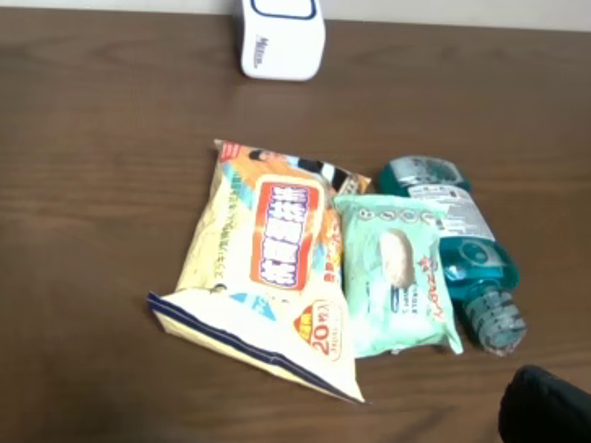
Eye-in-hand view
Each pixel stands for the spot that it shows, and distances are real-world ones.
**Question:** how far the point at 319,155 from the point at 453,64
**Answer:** About 30.2 centimeters apart.

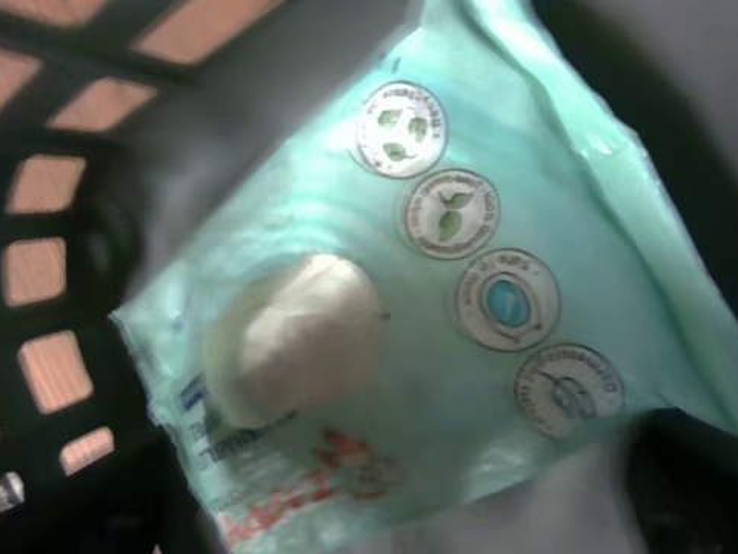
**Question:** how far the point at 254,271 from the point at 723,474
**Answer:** About 8.2 centimeters apart.

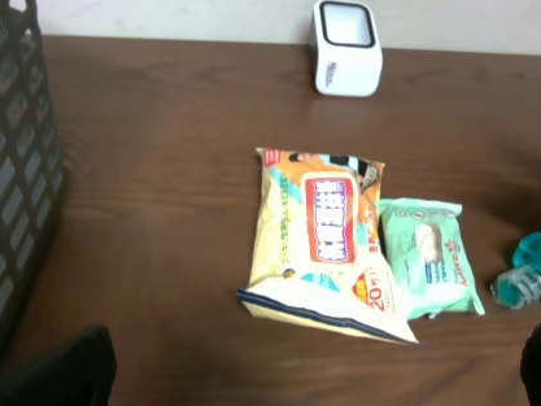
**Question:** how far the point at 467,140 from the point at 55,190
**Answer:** About 47.4 centimeters apart.

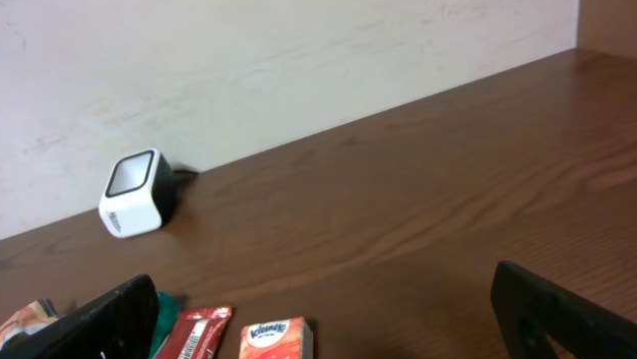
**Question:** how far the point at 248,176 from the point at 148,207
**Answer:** About 15.5 centimeters apart.

